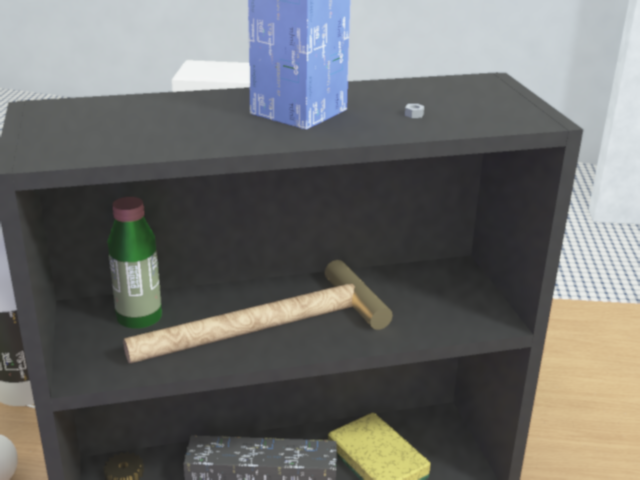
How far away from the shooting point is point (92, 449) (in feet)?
3.474

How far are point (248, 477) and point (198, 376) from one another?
23.0 cm

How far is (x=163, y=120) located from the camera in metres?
0.797

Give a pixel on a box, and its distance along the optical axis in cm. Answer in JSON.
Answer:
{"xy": [259, 459], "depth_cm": 100.6}

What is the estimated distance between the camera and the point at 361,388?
3.659ft

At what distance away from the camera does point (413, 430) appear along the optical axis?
3.656 ft

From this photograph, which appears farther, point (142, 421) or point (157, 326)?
point (142, 421)

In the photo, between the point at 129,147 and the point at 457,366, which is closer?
the point at 129,147

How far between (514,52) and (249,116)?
310.8cm

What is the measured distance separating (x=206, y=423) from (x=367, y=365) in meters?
0.304

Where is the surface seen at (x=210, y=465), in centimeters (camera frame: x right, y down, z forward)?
(-12.9, 26.6, 99.9)

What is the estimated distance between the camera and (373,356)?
2.850 ft

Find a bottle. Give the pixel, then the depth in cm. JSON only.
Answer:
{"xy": [134, 266], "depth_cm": 86.6}

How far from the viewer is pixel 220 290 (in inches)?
38.26

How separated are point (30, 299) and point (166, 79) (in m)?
3.648

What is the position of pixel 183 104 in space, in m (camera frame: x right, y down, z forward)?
(-0.134, -0.133, 0.836)

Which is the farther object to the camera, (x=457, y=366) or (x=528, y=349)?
(x=457, y=366)

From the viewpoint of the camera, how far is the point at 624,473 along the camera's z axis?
1.075 metres

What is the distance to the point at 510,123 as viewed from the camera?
2.648 feet
